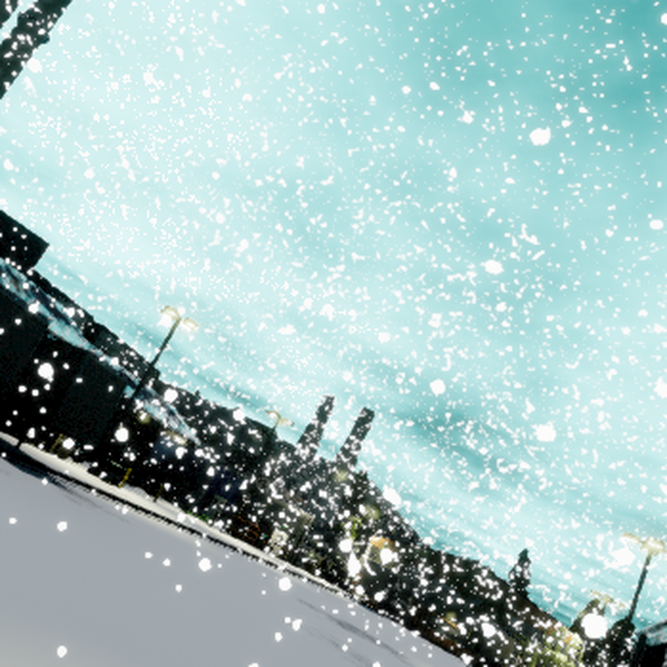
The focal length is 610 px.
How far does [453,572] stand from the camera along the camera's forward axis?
74.4 m

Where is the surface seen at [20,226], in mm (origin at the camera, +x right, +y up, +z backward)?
(-18502, 6266, -33648)

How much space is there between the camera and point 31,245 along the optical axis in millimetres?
34683

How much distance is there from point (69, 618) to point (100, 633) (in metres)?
0.45

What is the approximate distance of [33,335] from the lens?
1794cm

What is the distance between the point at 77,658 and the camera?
20.9ft

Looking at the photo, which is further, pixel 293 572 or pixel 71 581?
pixel 293 572

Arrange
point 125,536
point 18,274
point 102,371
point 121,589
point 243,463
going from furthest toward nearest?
point 243,463 → point 18,274 → point 102,371 → point 125,536 → point 121,589

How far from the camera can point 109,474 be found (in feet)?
102

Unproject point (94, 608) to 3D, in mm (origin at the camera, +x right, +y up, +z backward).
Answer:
(-3545, -4071, -8577)

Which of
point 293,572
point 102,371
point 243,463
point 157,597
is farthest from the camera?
point 243,463

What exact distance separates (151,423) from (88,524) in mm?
43802

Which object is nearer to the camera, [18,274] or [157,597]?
[157,597]

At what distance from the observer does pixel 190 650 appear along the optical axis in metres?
9.33

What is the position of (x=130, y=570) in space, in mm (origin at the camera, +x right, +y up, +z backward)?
(-4514, -5249, -12962)

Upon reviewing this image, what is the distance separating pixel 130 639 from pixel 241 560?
26621 mm

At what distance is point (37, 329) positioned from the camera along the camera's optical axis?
18034 millimetres

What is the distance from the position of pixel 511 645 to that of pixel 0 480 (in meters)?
53.1

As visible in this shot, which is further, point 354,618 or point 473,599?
point 473,599

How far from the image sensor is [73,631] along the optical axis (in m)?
7.12

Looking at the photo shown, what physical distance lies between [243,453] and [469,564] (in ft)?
103

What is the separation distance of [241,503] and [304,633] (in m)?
44.2
